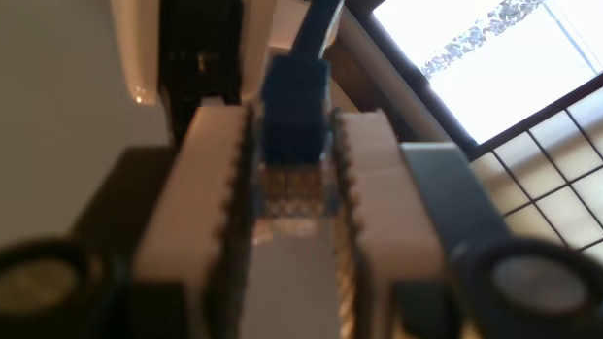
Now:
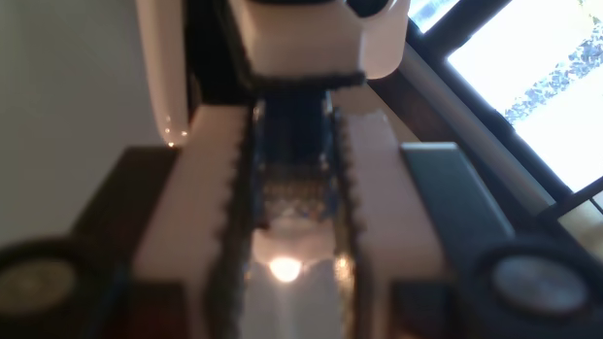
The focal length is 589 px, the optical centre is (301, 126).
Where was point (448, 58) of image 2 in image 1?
[373, 11]
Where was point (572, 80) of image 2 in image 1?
[488, 37]
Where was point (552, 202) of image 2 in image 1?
[460, 150]
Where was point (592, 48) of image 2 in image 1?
[510, 7]
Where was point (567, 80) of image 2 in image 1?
[484, 36]
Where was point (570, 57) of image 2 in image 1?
[489, 15]
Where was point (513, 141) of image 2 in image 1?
[430, 92]
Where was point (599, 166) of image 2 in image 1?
[505, 119]
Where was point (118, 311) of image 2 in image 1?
on the gripper
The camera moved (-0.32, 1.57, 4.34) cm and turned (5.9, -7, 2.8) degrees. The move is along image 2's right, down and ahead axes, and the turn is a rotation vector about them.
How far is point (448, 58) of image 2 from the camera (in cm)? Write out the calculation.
Match in image 1: (373, 11)
Lens distortion: small
Corrected for the turn = (373, 11) rotated by (-5.9, 7, -2.8) degrees = (442, 66)
Shift in y = 66 - 58 = 8 px, too small to triangulate
Estimated depth ≈ 235.3 cm
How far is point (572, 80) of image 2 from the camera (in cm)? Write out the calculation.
Match in image 1: (488, 37)
Lens distortion: small
Corrected for the turn = (488, 37) rotated by (-5.9, 7, -2.8) degrees = (565, 84)
Shift in x = 565 - 572 = -7 px, too small to triangulate
Estimated depth ≈ 233.5 cm
